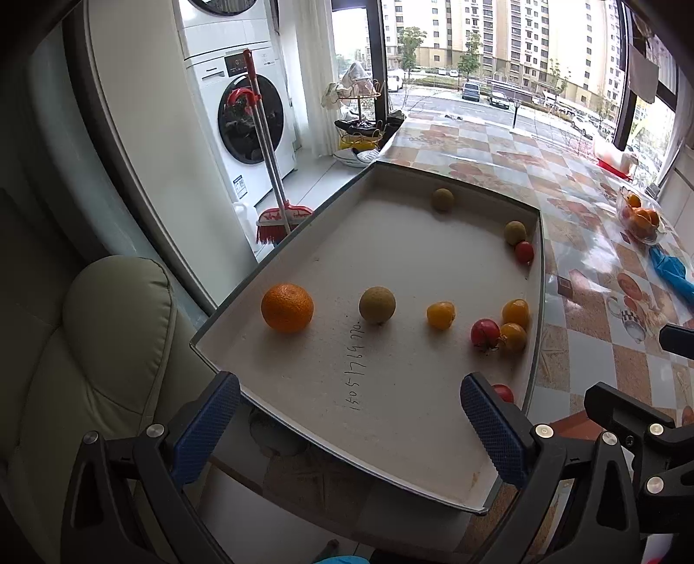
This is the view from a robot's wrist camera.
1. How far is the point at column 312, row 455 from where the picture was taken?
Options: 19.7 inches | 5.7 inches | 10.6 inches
5.7 inches
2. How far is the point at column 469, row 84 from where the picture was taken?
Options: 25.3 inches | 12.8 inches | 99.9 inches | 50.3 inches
99.9 inches
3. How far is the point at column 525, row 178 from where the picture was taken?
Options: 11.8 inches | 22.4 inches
11.8 inches
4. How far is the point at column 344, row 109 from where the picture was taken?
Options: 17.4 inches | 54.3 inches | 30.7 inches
54.3 inches
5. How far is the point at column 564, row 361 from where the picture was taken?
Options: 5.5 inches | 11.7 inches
5.5 inches
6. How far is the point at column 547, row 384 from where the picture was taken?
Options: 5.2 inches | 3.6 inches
5.2 inches
